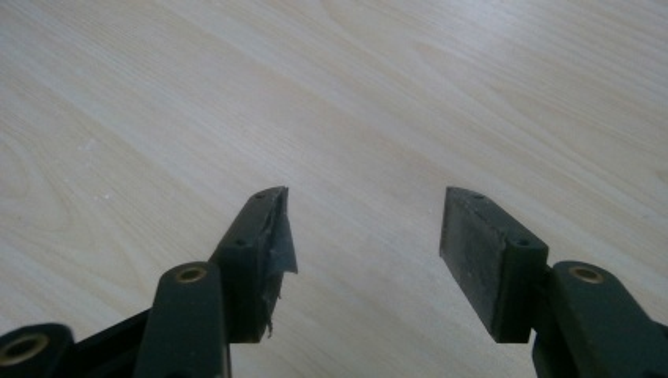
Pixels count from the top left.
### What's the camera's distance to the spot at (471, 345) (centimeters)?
14.8cm

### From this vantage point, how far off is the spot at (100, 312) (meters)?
0.147m

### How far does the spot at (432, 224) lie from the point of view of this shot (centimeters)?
16.7cm

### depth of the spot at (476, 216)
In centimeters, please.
8.5cm

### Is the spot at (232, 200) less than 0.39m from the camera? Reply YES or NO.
YES

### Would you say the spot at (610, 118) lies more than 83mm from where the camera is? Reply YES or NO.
YES

